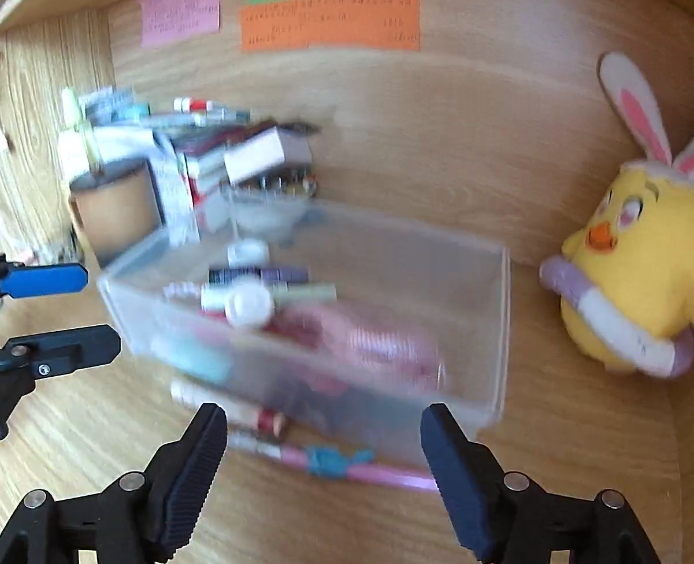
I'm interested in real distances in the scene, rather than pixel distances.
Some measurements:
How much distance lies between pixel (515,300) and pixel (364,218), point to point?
17.0 centimetres
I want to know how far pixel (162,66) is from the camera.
39.5 centimetres
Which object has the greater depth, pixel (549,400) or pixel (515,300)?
pixel (515,300)
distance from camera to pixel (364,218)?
28.6 centimetres
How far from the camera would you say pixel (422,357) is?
16.5 centimetres
